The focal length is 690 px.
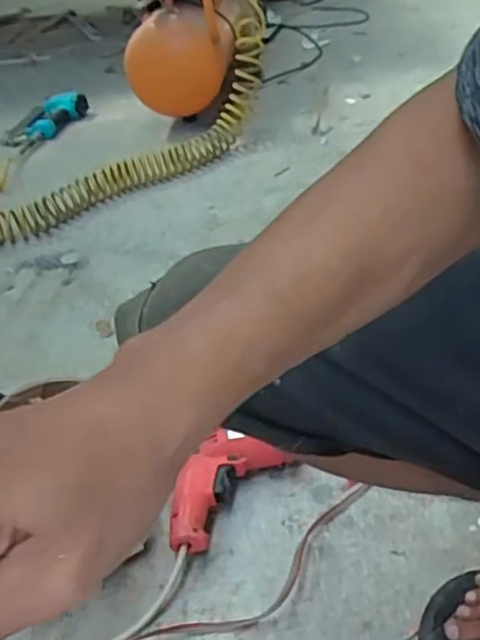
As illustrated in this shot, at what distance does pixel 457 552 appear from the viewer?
0.704 metres

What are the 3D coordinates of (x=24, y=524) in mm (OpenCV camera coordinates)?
(-69, 66, 230)

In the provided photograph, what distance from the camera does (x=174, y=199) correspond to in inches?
55.31

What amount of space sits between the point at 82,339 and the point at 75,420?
2.788 feet

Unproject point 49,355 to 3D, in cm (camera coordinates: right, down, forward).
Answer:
(-28.2, 5.2, 104.5)

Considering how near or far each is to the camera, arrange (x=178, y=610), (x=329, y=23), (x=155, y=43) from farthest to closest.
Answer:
(x=329, y=23), (x=155, y=43), (x=178, y=610)

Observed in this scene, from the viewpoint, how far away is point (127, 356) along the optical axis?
0.285 metres

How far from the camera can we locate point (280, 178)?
1.421 m

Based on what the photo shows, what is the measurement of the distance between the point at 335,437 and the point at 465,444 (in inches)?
2.95

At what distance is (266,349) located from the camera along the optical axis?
0.930 feet

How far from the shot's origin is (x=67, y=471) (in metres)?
0.237

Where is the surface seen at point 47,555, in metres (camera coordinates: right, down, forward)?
(-0.062, 0.076, 0.231)

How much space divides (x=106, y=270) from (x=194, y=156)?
421 mm

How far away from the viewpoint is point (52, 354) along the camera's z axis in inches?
41.22

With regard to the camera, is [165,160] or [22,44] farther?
[22,44]

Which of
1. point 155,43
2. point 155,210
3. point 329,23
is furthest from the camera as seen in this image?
point 329,23

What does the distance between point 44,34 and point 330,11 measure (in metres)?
0.998

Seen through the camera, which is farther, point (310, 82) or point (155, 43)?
point (310, 82)

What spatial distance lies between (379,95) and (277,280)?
62.95 inches

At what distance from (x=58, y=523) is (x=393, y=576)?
541mm

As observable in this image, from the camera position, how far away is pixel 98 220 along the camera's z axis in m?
1.373

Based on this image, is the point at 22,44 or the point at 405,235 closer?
the point at 405,235

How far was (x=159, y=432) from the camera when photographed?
0.256m
